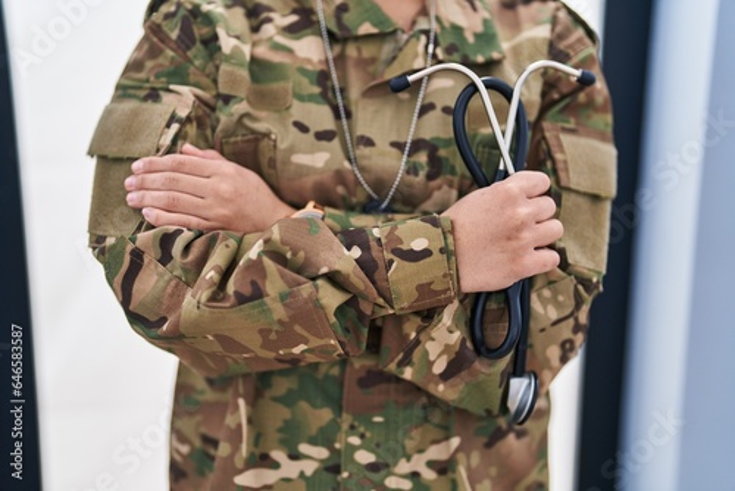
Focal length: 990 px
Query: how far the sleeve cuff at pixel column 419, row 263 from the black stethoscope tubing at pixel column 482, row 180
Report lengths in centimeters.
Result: 10.4
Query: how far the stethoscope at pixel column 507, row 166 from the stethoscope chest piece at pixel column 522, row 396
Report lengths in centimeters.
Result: 22.0
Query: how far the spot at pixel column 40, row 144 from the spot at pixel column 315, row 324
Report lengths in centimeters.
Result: 55.9
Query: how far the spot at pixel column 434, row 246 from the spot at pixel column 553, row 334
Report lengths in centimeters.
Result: 18.2
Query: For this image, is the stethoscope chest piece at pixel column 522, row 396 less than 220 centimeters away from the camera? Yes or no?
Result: yes
